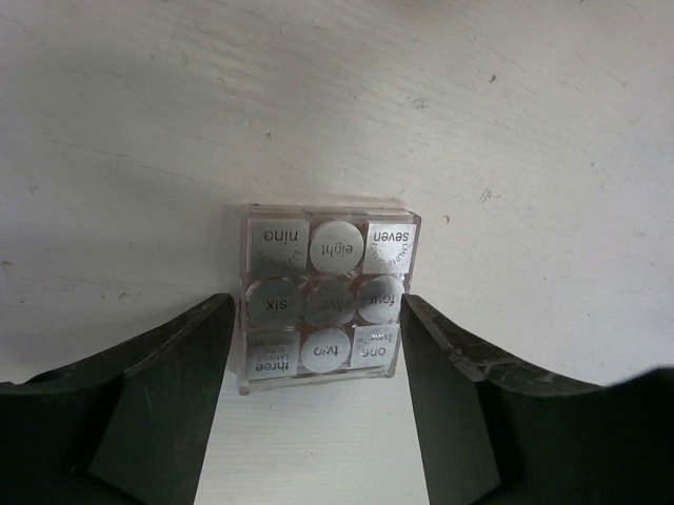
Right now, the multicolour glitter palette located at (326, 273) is 1.3 centimeters from the gripper tips.
